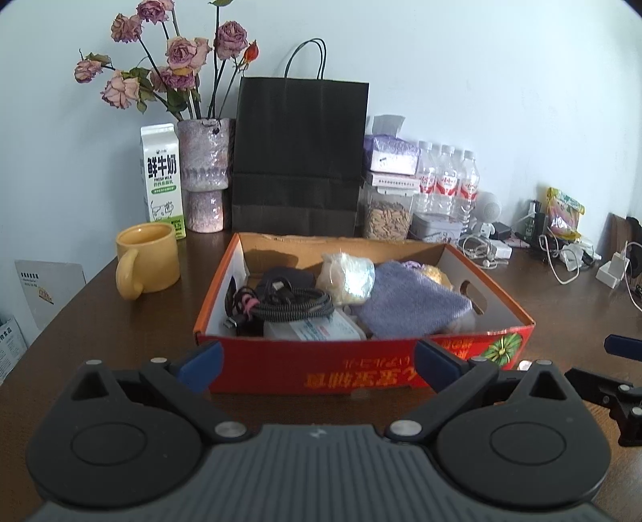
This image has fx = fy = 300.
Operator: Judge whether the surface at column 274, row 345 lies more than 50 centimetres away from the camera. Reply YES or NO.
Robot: NO
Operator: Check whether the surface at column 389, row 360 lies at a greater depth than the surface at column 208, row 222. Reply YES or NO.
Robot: NO
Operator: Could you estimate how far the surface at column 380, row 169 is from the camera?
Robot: 54.8 centimetres
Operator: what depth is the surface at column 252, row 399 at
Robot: 24.8 centimetres
